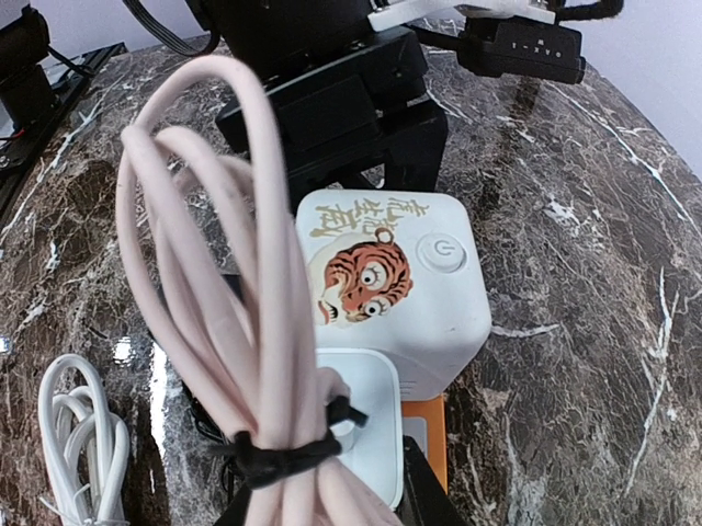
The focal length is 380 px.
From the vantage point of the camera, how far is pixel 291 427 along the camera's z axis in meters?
0.067

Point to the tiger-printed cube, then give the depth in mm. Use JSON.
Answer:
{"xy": [389, 285], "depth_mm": 98}

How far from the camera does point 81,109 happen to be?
34.3 centimetres

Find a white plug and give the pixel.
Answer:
(368, 411)

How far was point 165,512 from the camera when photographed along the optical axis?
13.6cm

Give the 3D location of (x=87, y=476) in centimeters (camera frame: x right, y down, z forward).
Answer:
(-12.9, 10.8, 14.0)

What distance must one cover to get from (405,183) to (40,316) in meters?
0.241

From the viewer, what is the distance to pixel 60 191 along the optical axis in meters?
0.261

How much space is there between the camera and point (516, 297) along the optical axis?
201 millimetres

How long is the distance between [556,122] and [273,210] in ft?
1.161

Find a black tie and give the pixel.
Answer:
[280,454]

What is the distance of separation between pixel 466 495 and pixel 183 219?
16.2 cm

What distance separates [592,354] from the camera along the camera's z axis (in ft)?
0.586

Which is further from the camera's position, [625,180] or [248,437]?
[625,180]

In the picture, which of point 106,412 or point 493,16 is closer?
point 493,16

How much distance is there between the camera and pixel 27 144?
11.60 inches

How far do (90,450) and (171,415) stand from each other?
4.6cm

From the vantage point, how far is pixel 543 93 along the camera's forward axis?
34.2 centimetres

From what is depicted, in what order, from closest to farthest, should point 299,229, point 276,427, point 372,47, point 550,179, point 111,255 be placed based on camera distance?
1. point 276,427
2. point 372,47
3. point 299,229
4. point 111,255
5. point 550,179

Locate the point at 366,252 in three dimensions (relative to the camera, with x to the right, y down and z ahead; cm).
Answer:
(0.7, -0.3, 10.4)
